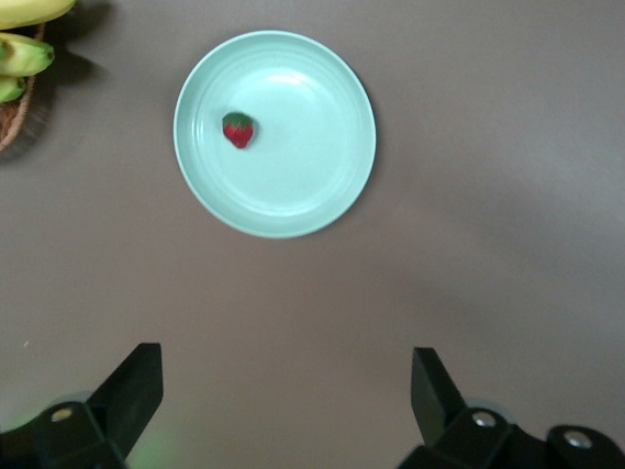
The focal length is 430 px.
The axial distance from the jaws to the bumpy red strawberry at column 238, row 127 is 25.4 cm.
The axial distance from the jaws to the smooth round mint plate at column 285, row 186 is 28.6 cm.
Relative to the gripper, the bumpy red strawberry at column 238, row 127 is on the left.
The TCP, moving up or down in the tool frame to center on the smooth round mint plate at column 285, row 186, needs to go 6.2 cm up.
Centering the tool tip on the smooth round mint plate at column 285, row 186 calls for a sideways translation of 2.1 cm left.
